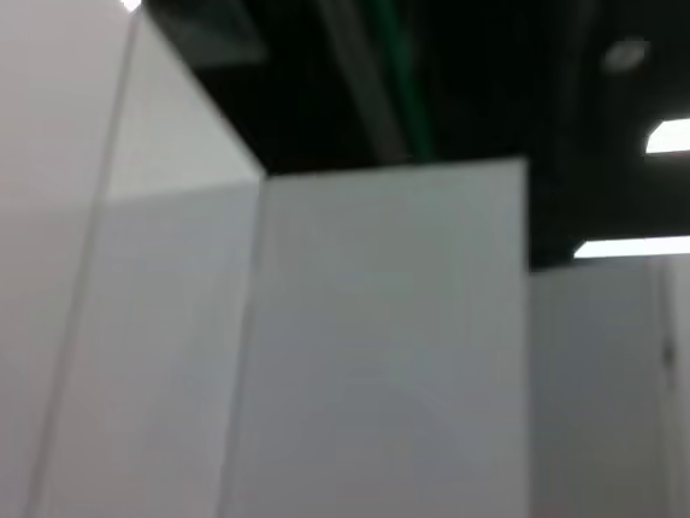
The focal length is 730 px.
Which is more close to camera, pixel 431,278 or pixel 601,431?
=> pixel 431,278
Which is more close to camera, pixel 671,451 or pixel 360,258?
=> pixel 360,258
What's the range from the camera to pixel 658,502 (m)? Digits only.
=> 1.32
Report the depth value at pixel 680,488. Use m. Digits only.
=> 1.31
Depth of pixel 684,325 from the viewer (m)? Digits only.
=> 1.36
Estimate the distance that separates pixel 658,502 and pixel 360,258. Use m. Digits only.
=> 0.81
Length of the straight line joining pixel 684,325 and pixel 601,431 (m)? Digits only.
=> 0.24
